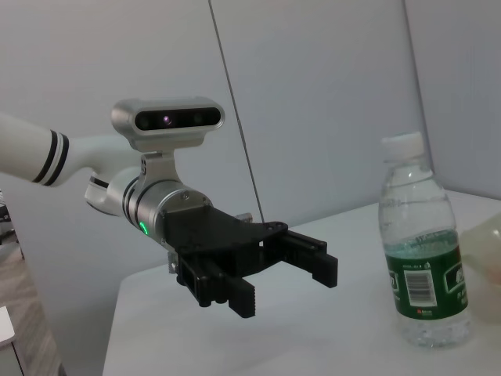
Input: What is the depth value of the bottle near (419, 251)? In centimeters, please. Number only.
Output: 37.9
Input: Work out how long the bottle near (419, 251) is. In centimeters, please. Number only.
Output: 17.5
